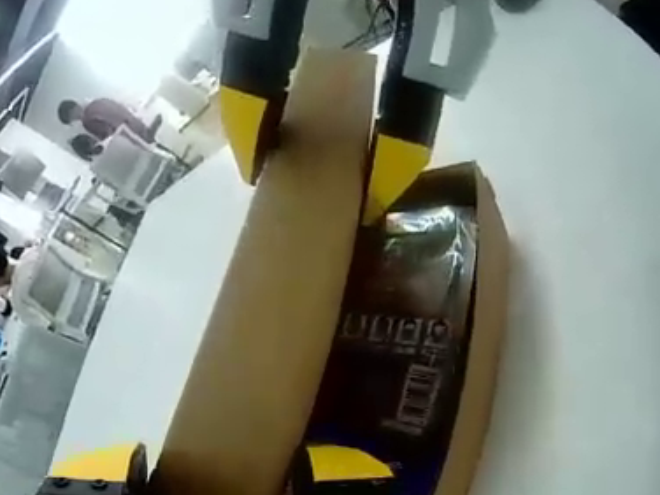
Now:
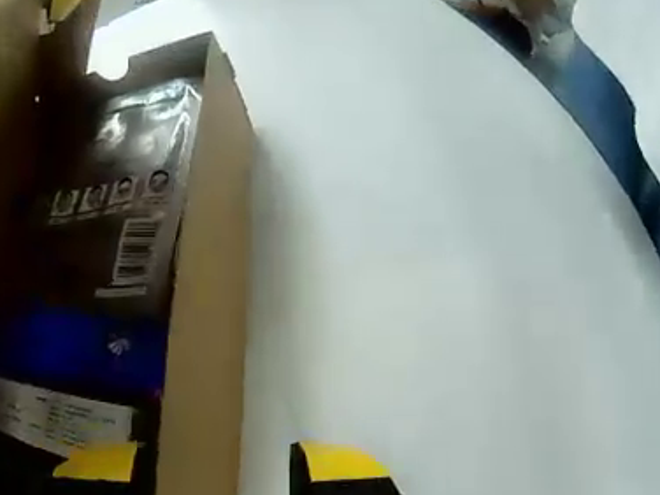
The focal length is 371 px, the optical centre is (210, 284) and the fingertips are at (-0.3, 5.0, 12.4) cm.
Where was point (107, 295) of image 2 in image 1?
[392, 427]
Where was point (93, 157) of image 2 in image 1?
[379, 284]
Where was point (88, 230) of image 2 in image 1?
[378, 363]
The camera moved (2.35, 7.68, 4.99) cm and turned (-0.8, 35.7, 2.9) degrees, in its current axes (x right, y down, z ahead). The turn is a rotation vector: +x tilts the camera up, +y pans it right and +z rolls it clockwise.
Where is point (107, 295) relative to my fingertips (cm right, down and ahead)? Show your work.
Match in image 1: (392, 427)
Lens distortion: too large to triangulate
Estimated depth: about 16.2 cm
Right of the camera = (x - centre x) * depth / focal length = (107 - 210) * 16.2 / 371 = -4.5 cm
Down from the camera = (y - centre y) * depth / focal length = (295 - 284) * 16.2 / 371 = 0.5 cm
From the fingertips = (right, down, depth) - fingertips = (-4.5, 0.5, 16.2) - (-0.3, 5.0, 12.4) = (-4.2, -4.5, 3.8) cm
Would the fingertips close on that exact spot? no
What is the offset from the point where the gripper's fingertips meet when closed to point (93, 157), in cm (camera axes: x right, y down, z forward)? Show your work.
Match in image 1: (379, 284)
Lens distortion: too large to triangulate
Estimated depth: about 20.9 cm
Right of the camera: about -7.1 cm
Down from the camera: about -7.7 cm
From the fingertips = (right, down, depth) - fingertips = (-7.1, -7.7, 20.9) - (-0.3, 5.0, 12.4) = (-6.8, -12.7, 8.5) cm
Would the fingertips close on that exact spot? no
